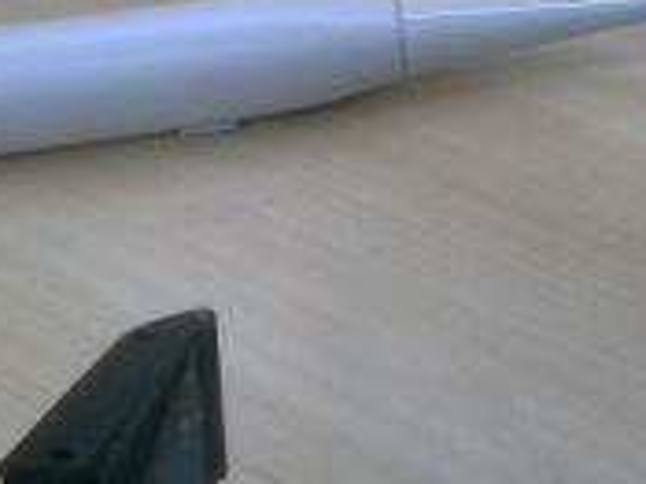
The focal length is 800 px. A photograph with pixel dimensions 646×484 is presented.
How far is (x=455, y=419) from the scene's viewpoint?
133 millimetres

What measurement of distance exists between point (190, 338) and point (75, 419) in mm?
18

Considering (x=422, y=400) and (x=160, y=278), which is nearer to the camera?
(x=422, y=400)

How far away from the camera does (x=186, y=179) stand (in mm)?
170

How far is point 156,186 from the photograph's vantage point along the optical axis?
16.9cm

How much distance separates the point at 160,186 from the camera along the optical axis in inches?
6.67

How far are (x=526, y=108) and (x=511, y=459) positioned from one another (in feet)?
0.258

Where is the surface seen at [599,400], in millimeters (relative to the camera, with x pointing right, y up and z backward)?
(48, -27, -132)

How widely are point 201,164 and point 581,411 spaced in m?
0.092

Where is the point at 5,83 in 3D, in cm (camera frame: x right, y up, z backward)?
(-6.3, 3.1, -16.9)

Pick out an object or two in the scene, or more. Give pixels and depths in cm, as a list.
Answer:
- toothbrush (68, 75): 16.9 cm

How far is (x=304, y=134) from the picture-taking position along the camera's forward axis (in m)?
0.174

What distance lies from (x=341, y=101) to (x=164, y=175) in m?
0.041

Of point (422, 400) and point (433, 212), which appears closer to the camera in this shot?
point (422, 400)

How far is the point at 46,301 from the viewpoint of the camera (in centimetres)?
15.6

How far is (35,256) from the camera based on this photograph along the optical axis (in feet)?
0.533

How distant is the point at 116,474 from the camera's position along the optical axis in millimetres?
68

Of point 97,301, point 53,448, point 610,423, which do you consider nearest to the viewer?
point 53,448
